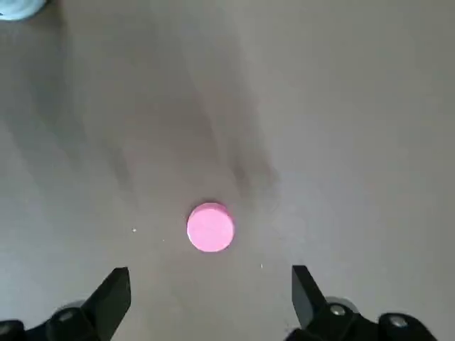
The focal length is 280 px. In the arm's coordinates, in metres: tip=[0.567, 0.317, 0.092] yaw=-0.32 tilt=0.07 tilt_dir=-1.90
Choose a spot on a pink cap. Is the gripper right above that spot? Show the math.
Pink cap: pixel (210, 228)
Spot straight below the gripper: (218, 223)
Gap right in the image ≈ -0.006 m
Gap up in the image ≈ -0.004 m
Image right, in the arm's axes = (cos(yaw), sin(yaw)) = (cos(-0.32), sin(-0.32)) = (0.949, -0.315)
Image up, in the arm's axes = (-sin(yaw), cos(yaw)) = (0.315, 0.949)
Move = gap right × image right + gap up × image up = -0.006 × (0.949, -0.315) + (-0.004) × (0.315, 0.949) = (-0.007, -0.002) m
Goal = tip + move = (0.567, 0.317) + (-0.007, -0.002) = (0.560, 0.315) m
Distance to move = √((-0.007)² + (-0.002)²) = 0.007 m
Lined up (within 0.02 m)? 0.007 < 0.02, so yes
